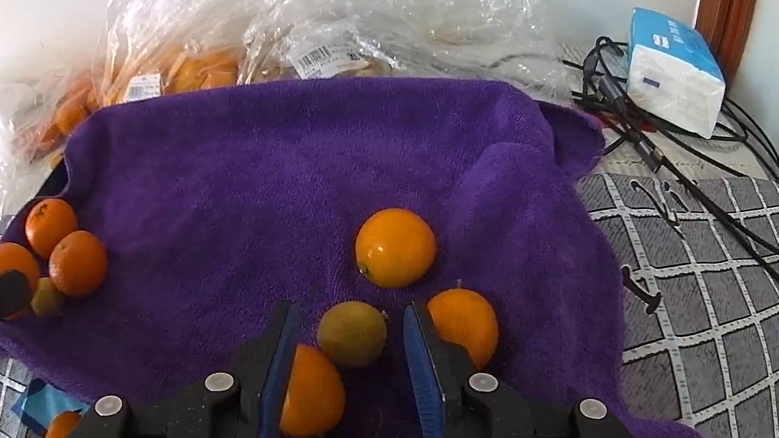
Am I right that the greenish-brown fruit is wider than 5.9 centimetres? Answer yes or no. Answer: No
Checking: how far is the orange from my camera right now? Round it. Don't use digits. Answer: Eleven centimetres
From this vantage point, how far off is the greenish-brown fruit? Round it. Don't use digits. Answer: Thirteen centimetres
